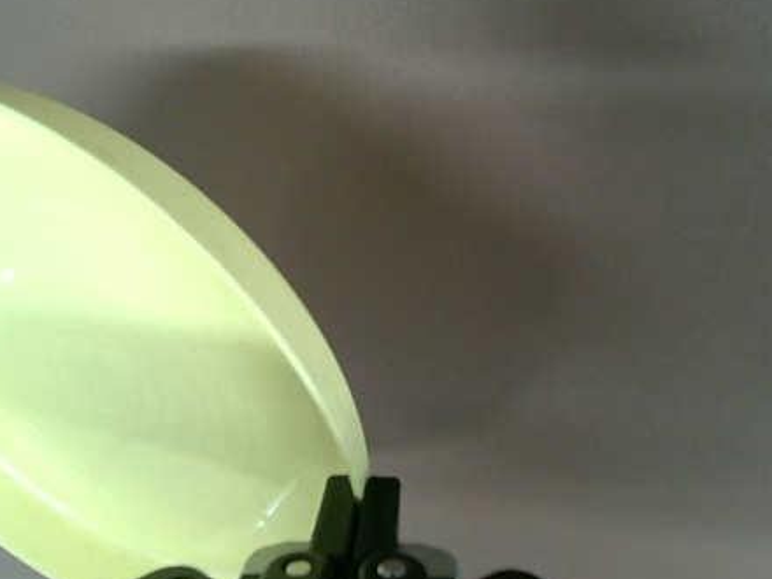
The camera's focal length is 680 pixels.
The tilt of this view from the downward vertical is 32°.
